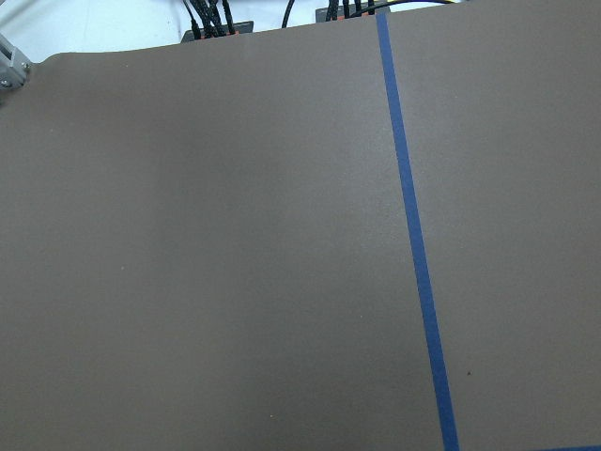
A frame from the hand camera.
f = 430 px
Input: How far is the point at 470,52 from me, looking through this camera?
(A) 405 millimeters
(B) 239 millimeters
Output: (A)
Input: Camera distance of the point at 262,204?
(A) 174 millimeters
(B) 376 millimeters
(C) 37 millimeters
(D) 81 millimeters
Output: (B)
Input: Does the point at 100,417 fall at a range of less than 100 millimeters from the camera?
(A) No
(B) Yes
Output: (A)
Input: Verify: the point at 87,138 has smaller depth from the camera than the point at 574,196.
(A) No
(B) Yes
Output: (A)
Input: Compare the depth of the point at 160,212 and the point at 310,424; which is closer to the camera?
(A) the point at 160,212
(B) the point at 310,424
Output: (B)
